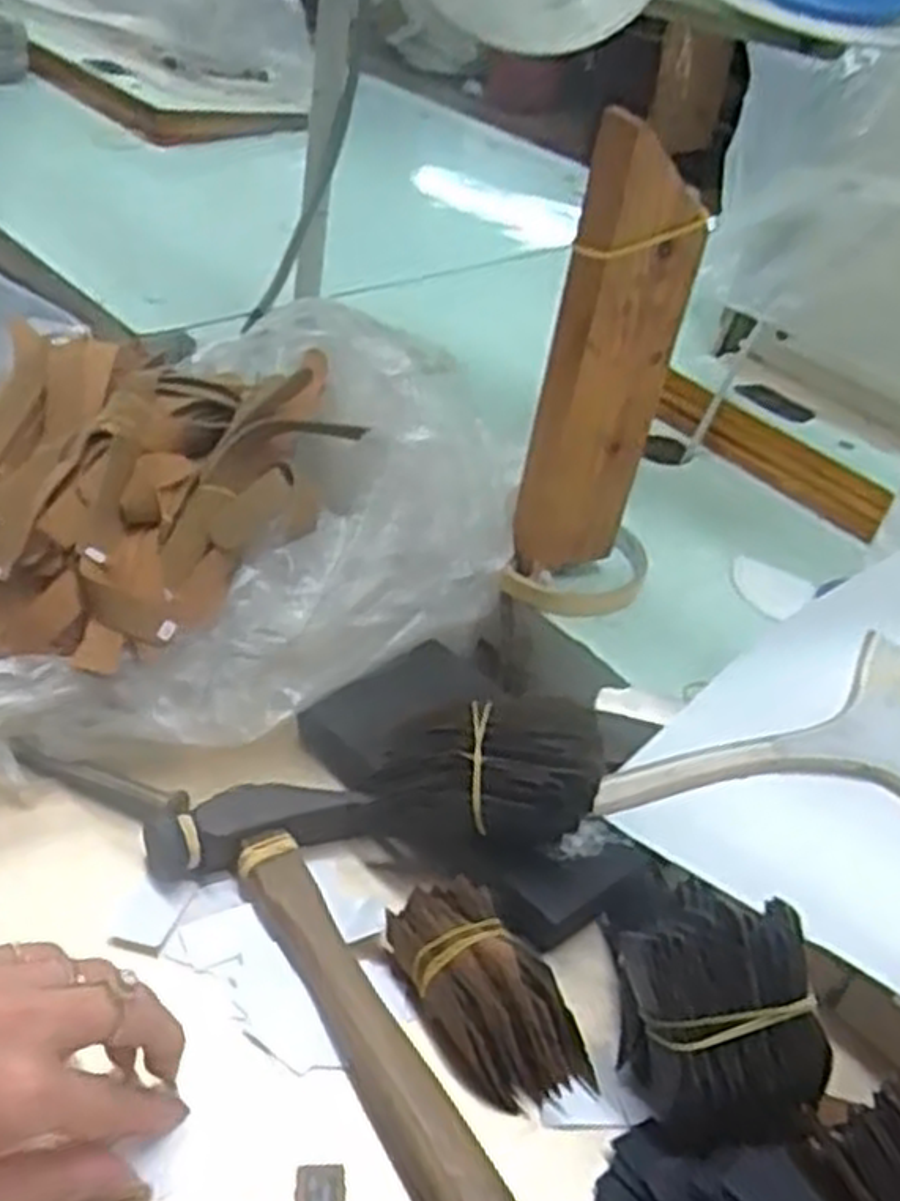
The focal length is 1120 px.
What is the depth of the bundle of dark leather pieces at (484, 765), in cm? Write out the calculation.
Endpoints: (371, 772), (605, 772)
True size ≈ 9.3 cm
Apparent size = 605 - 371 = 234 px
Depth = focal length × true size / apparent size = 1120 × 9.3 / 234 = 44.5 cm
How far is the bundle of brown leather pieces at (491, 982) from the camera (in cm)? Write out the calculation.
Endpoints: (420, 888), (542, 1107)
True size ≈ 9.0 cm
Apparent size = √((542 - 420)² + (1107 - 888)²) = 251 px
Depth = focal length × true size / apparent size = 1120 × 9.0 / 251 = 40.2 cm
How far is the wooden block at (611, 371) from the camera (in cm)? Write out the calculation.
Endpoints: (646, 122), (545, 576)
True size ≈ 20.4 cm
Apparent size = √((646 - 545)² + (576 - 122)²) = 465 px
Depth = focal length × true size / apparent size = 1120 × 20.4 / 465 = 49.1 cm
